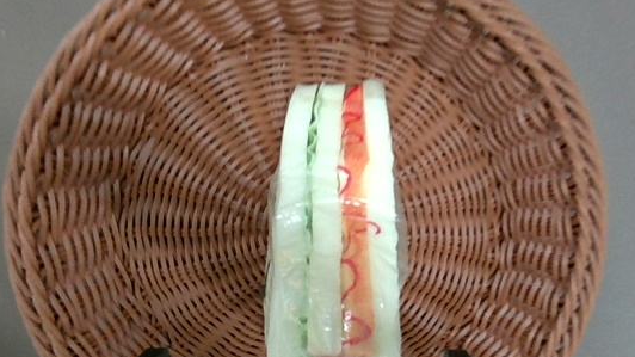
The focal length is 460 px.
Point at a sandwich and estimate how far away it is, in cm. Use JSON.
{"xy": [333, 264], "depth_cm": 17.5}
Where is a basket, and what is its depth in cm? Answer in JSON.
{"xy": [113, 192], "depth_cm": 25.7}
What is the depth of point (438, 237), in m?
0.264
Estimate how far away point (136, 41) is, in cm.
21.8
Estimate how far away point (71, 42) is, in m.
0.206
